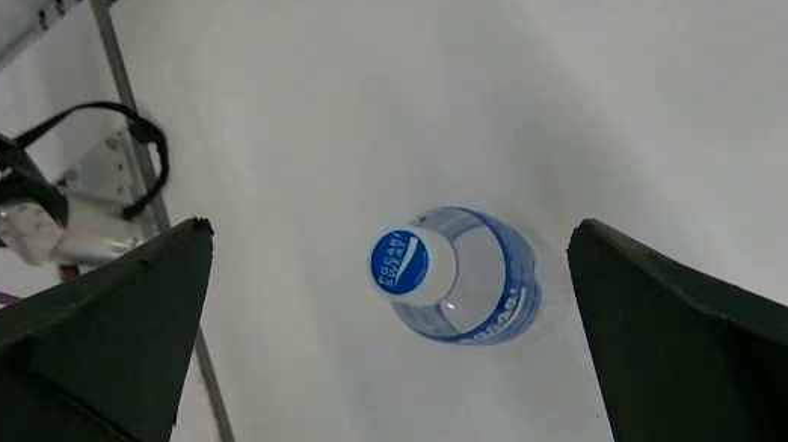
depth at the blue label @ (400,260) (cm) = 22.7
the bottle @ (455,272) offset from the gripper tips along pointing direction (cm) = 3.6
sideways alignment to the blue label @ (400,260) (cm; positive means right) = 0.3
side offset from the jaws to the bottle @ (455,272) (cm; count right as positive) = 2.5
